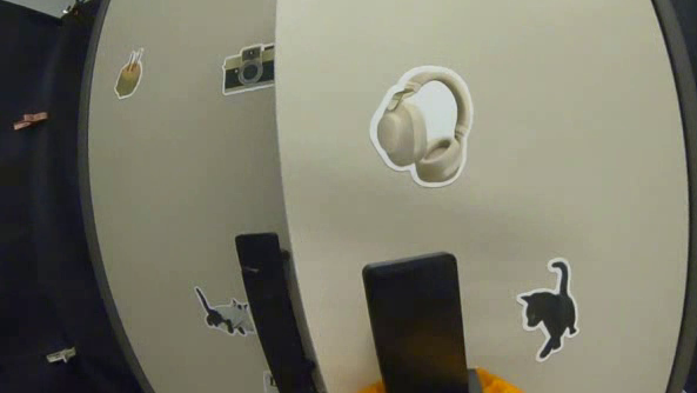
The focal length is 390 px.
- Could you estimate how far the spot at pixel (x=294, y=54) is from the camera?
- It's 156mm away.
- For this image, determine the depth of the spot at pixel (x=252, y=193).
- Depth: 268mm.
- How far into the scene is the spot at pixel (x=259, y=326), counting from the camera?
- Roughly 238mm.
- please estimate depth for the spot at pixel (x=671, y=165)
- About 184mm from the camera.
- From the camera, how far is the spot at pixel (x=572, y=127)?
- Around 177mm.
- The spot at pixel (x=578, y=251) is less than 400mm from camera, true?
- yes
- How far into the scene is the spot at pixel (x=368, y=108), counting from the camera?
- 161mm.
